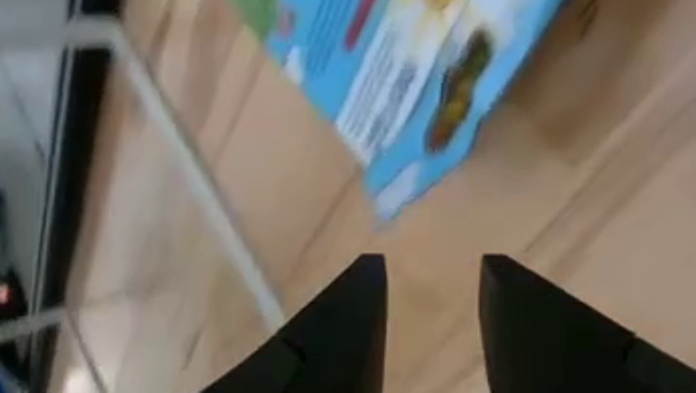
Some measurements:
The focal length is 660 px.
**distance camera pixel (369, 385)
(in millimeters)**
Estimated at 78 mm.

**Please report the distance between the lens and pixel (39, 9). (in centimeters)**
The camera is 334.2 cm from pixel (39, 9).

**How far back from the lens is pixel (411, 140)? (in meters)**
Around 0.166 m.

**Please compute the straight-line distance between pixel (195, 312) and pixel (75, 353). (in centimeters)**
Around 26.7 cm.

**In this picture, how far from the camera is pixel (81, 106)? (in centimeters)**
39.1 cm, roughly.

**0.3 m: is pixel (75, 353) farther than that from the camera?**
yes

